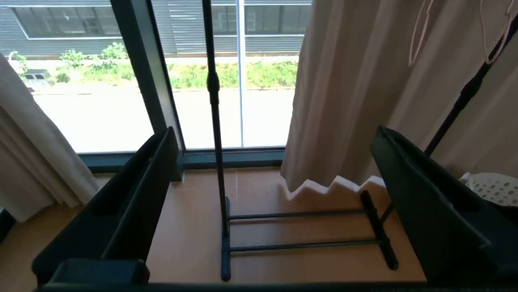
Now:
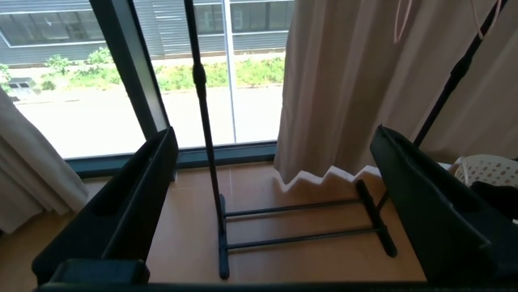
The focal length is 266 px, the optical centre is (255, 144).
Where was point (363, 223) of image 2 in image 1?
[365, 234]
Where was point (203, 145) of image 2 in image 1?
[212, 147]
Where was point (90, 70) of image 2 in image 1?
[103, 64]
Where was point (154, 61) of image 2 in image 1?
[167, 59]
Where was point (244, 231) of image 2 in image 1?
[246, 234]
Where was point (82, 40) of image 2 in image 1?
[98, 35]
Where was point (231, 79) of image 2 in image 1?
[242, 81]
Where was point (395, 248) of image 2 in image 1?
[396, 261]
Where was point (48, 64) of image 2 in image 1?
[63, 57]
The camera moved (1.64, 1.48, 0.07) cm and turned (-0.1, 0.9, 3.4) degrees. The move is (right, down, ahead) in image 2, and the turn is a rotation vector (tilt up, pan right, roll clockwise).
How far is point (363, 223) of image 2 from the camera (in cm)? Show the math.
In image 1: (365, 234)
Lens distortion: small
Corrected for the turn = (365, 234) rotated by (0.1, -0.9, -3.4) degrees = (365, 226)
Shift in y = 226 - 223 = 3 px, too small to triangulate
Depth ~ 128.0 cm
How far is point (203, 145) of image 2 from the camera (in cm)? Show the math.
In image 1: (212, 147)
Lens distortion: small
Corrected for the turn = (212, 147) rotated by (0.1, -0.9, -3.4) degrees = (208, 149)
Shift in x = 208 - 203 = 5 px, too small to triangulate
Depth ~ 149.0 cm
